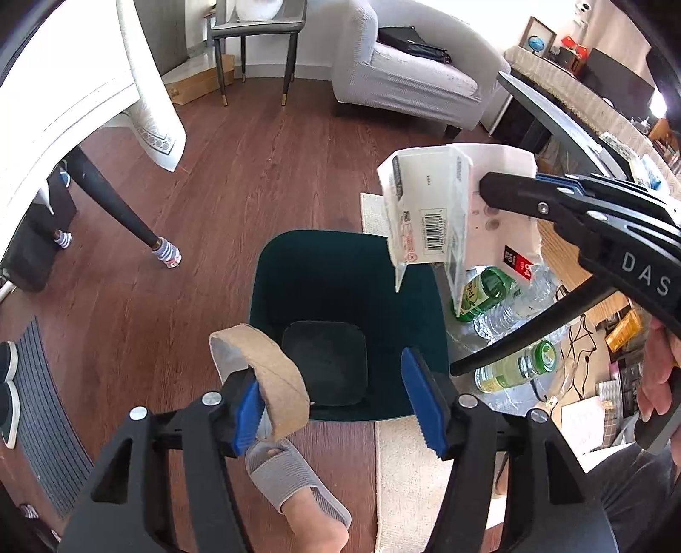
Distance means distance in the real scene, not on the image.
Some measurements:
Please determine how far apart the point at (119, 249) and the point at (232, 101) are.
930mm
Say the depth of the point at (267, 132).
873mm
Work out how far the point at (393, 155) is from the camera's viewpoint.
115mm
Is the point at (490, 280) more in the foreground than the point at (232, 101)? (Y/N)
Y
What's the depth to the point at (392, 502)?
388mm
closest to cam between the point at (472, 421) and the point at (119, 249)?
the point at (472, 421)
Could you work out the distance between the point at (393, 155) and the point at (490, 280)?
344mm
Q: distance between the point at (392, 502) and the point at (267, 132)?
1206mm
